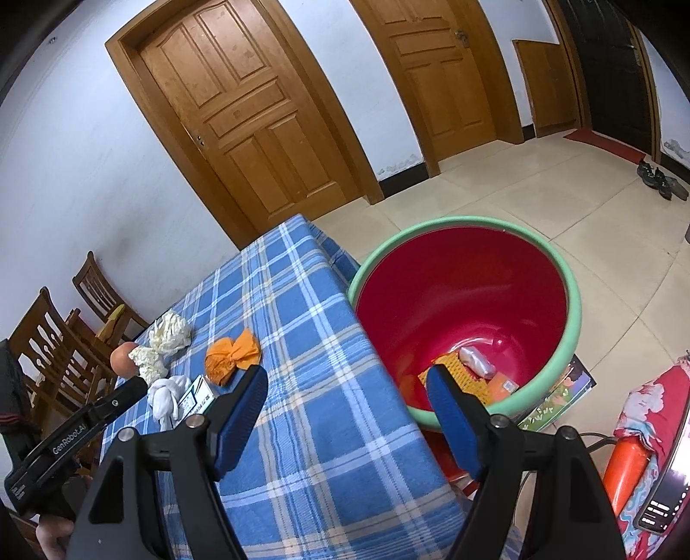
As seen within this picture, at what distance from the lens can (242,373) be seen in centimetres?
25.1

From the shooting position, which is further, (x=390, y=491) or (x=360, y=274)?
(x=360, y=274)

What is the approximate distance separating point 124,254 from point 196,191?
724 millimetres

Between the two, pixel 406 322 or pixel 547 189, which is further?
pixel 547 189

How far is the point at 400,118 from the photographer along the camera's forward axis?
1.292 metres

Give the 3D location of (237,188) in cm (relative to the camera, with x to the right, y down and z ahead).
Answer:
(-72.8, -74.5, 155.9)

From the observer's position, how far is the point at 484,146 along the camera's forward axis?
1633mm

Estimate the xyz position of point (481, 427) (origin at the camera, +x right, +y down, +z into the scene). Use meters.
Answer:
(0.043, 0.040, 0.069)

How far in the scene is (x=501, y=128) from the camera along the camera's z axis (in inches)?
60.29

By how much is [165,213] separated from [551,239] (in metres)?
2.032

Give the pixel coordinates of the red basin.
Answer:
(574, 310)

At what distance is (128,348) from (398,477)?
0.478 metres

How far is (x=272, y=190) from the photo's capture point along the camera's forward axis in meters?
1.631

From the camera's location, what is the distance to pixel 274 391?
21.8cm

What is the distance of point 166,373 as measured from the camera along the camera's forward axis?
0.307 metres

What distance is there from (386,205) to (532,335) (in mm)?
1383

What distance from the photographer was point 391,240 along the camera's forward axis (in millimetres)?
317

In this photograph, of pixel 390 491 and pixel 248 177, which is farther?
pixel 248 177
